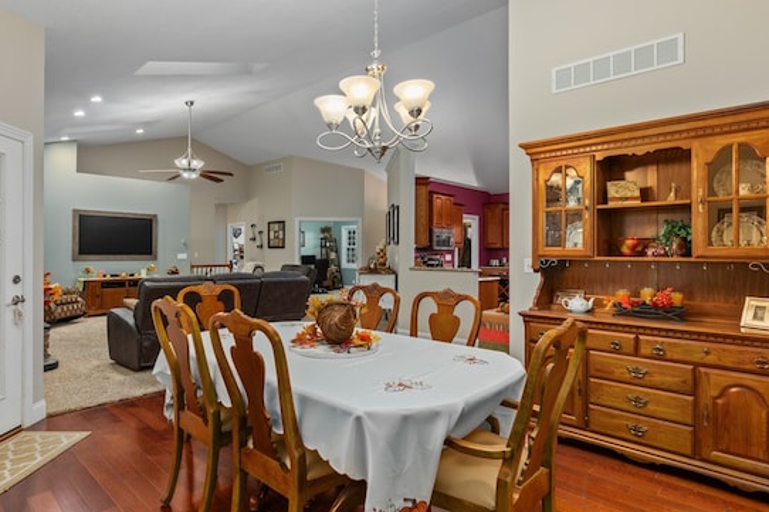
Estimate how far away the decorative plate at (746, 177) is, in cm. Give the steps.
Opposite edges: (712, 179), (766, 176)
Real size: about 29.6 cm
Size in the image = sqrt((766 - 712)^2 + (179 - 176)^2) = 54 px
Focal length: about 460 px
Distance from the camera = focal length * real size / size in the image = 460 * 29.6 / 54 = 252.1 cm
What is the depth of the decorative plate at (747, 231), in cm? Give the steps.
Opposite edges: (711, 229), (766, 229)
Real size: about 30.0 cm
Size in the image = 766 - 711 = 55 px
Distance from the camera = focal length * real size / size in the image = 460 * 30.0 / 55 = 250.9 cm
